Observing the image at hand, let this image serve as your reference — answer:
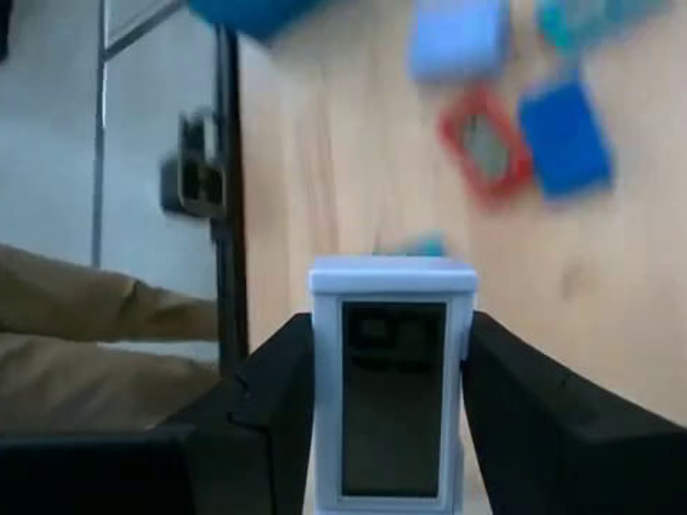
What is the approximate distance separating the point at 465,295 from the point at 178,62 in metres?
2.068

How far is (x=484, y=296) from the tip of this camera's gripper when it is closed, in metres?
0.181

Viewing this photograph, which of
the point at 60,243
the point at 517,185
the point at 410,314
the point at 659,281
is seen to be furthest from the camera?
the point at 60,243

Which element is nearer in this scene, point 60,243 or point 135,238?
point 135,238

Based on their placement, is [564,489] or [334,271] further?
[334,271]

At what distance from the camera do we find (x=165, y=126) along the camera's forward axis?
1860mm

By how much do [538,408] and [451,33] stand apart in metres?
0.266

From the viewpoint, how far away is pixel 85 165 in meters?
2.178

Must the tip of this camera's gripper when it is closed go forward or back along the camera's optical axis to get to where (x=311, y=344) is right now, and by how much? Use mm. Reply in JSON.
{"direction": "back", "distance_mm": 20}

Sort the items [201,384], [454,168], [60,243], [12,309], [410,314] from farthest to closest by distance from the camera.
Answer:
[60,243] > [201,384] > [12,309] > [454,168] > [410,314]

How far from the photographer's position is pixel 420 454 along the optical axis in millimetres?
97

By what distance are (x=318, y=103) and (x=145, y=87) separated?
1.909 m

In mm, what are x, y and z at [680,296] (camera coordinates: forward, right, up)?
(222, 164, -19)

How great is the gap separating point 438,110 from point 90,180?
220.5cm

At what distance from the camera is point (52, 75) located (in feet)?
8.176

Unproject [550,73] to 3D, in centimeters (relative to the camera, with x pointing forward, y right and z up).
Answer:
(27.0, 12.2, 10.8)

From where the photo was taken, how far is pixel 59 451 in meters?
0.035

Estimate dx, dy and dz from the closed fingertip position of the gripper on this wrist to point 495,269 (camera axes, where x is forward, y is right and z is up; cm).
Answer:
(16.4, 7.9, 1.1)

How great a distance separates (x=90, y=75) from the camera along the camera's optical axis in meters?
2.262

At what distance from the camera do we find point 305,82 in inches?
14.83

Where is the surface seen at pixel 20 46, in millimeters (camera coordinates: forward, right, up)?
(2784, -1943, 1272)

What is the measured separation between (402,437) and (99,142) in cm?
240.1

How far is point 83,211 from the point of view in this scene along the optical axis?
213.2cm

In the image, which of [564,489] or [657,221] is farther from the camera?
[657,221]

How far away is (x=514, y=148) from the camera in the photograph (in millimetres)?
264

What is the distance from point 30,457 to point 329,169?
327mm

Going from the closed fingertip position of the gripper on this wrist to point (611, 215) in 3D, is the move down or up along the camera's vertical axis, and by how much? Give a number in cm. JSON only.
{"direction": "up", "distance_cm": 4.0}
